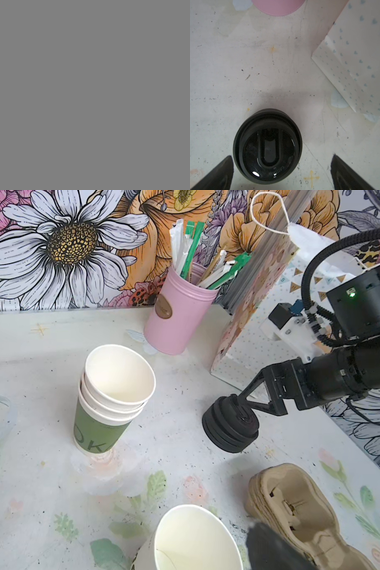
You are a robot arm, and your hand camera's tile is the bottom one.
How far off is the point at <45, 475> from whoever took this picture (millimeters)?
335

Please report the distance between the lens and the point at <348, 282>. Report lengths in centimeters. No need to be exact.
37

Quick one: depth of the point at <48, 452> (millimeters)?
355

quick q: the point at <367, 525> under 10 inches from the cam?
No.

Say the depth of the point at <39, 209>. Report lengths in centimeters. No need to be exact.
43

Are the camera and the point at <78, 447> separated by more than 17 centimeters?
Yes.

